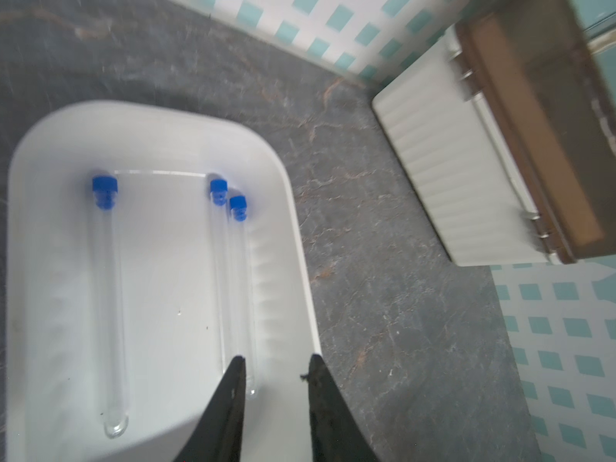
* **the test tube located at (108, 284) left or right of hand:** left
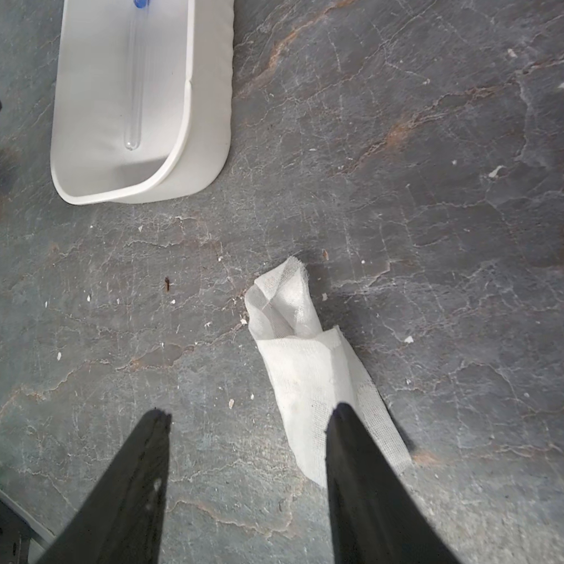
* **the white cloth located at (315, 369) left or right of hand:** right
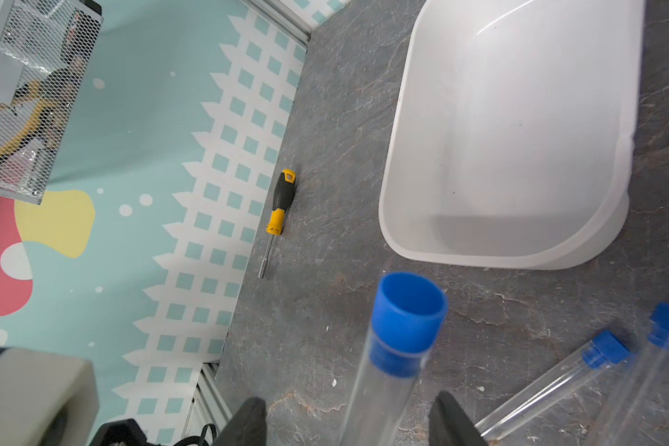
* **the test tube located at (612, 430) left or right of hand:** right
